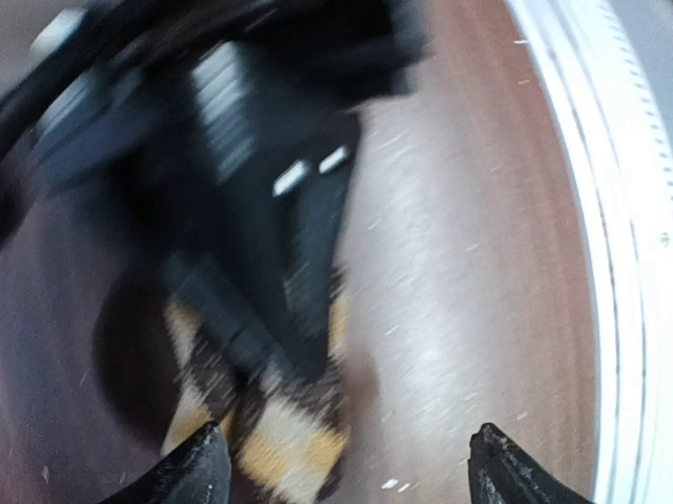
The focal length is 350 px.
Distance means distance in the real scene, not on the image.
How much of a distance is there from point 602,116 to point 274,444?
0.248m

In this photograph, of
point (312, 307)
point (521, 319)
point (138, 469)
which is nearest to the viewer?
point (312, 307)

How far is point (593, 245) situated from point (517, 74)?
4.07 inches

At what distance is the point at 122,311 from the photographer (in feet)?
0.395

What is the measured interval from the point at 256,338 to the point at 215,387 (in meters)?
0.035

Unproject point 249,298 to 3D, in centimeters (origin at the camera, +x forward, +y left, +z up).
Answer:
(7.5, 2.1, -0.8)

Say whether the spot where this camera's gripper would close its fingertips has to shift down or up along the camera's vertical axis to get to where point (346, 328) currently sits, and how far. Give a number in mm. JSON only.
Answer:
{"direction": "up", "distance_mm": 28}

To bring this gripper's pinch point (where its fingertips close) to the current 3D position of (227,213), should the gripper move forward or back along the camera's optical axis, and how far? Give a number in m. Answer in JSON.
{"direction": "back", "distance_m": 0.034}

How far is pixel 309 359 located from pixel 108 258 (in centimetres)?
9.4

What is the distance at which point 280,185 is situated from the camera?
0.064 metres

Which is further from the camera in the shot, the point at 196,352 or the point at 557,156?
the point at 557,156

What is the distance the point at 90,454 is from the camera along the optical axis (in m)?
0.111

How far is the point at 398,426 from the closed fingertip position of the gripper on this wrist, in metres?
0.049

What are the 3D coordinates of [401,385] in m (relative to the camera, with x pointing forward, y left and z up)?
(0.136, -0.022, -0.050)

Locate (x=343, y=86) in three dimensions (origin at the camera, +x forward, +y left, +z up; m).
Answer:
(0.079, 0.001, 0.043)

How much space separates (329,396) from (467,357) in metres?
0.070

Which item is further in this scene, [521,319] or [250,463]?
[521,319]

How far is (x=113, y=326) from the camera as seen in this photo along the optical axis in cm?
11.9

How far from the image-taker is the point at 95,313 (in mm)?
118

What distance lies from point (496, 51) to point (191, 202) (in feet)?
0.610

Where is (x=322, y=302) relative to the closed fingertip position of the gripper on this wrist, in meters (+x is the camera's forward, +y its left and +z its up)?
(0.001, 0.007, 0.042)

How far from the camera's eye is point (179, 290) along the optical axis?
80 mm

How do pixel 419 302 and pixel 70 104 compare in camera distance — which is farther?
pixel 419 302

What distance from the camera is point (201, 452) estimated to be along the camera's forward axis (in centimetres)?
7.8

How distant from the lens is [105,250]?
12.1 centimetres

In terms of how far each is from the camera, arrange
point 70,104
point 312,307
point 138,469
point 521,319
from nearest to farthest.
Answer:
point 70,104
point 312,307
point 138,469
point 521,319

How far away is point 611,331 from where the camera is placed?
0.518ft
